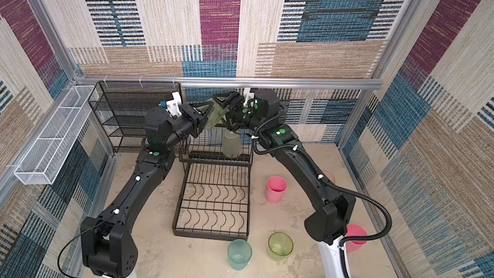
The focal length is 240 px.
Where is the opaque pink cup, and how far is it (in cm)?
(275, 190), 93.4 cm
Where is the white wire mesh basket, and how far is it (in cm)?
(43, 161), 72.1 cm
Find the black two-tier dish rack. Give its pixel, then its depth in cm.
(213, 197), 101.5 cm
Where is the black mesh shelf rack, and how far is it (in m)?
(118, 109), 1.085 m
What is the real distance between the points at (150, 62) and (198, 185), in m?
0.533
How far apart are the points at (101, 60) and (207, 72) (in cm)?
40.2
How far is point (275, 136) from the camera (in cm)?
62.5
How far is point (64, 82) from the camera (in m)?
0.912
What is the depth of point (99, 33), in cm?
83.1
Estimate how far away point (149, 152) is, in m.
0.624
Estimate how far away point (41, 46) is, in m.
0.787
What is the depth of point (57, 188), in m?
0.851
